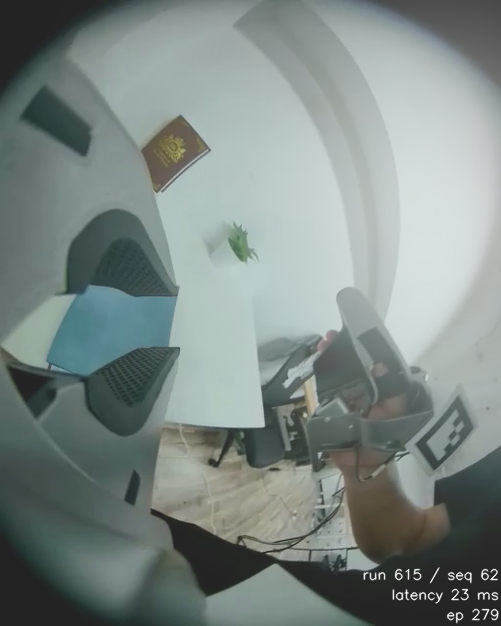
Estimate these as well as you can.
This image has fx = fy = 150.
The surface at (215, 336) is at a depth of 417 mm.
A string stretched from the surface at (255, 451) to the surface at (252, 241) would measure 1120 mm.
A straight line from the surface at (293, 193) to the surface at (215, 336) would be 573 mm long.
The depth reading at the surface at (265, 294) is 795 mm.
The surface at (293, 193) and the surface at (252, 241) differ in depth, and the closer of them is the surface at (293, 193).
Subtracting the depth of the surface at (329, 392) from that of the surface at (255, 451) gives 555 mm.
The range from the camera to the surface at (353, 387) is 126 mm.
